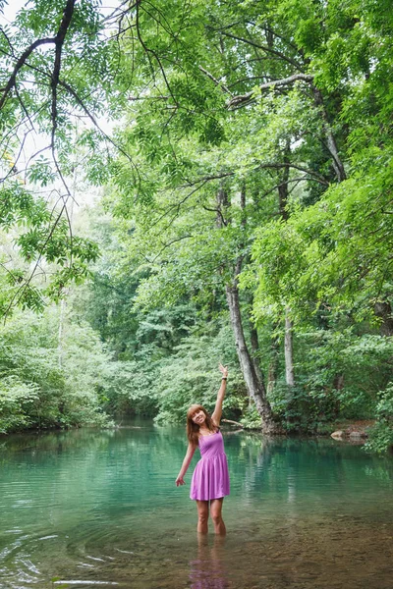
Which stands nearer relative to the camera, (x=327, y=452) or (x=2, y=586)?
(x=2, y=586)

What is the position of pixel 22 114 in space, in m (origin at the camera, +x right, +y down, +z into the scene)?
(-1.95, -2.01, 6.16)

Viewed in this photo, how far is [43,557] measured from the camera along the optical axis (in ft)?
17.3

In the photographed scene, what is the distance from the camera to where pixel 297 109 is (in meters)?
13.6

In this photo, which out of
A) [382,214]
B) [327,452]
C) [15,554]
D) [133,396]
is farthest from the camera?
[133,396]

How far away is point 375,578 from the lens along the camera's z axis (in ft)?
14.5

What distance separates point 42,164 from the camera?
6.32m

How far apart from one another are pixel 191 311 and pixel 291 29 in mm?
22541

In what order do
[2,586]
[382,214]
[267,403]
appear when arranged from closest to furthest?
[2,586] < [382,214] < [267,403]

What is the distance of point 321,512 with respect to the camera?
740cm

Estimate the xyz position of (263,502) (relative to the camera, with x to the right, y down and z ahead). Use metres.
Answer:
(1.01, 3.13, 8.30)

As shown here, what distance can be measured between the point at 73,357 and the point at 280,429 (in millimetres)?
10907

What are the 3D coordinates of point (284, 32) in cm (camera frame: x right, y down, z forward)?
(262, -780, 1642)

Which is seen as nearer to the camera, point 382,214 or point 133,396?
point 382,214

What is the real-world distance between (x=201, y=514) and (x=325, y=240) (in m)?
4.55

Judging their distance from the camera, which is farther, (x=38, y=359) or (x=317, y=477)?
(x=38, y=359)

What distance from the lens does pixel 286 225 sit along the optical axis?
35.6 ft

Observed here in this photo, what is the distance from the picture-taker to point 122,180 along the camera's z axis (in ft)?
23.7

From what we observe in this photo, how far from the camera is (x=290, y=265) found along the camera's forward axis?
33.1 ft

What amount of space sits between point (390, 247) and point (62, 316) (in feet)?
70.3

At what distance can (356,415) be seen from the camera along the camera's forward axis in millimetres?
22922

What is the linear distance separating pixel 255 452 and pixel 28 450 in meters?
6.70

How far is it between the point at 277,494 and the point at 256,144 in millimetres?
8702
